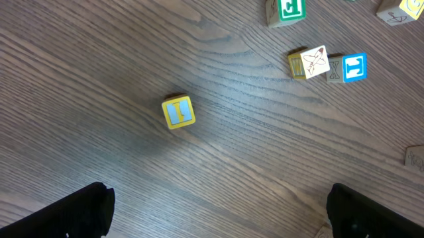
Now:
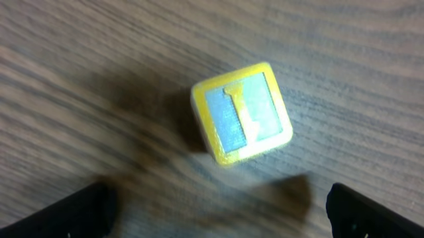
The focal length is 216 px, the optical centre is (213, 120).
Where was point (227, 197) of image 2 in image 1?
[176, 140]
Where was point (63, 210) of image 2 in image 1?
on the gripper
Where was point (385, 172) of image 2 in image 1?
[244, 135]
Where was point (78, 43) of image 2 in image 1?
[117, 74]
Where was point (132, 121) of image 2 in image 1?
[139, 108]
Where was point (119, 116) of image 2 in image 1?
[134, 105]
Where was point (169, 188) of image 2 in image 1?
[153, 135]
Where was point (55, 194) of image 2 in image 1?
[108, 134]
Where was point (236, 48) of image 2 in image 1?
[184, 80]
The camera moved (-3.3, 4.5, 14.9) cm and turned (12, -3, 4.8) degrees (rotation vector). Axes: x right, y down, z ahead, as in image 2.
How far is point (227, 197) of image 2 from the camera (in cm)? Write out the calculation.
In image 1: (176, 140)
Lens distortion: small
With the camera's turn undone = (176, 140) rotated by (-12, 3, -4.8) degrees = (190, 190)
Shift in x = 190 - 227 = -37 px
Pixels from centre = 190 - 213 = -23 px
Depth = (focal length · move right - pixels from centre · move ahead) / shift = (216 · (-3.3) - (-23) · 14.9) / (-37) = (-712.8 - (-342.7)) / (-37) = -370.1 / (-37) = 10.0 cm
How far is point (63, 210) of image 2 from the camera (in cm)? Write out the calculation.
In image 1: it moves with the camera, so can't triangulate
Estimated depth ≈ 6.9 cm
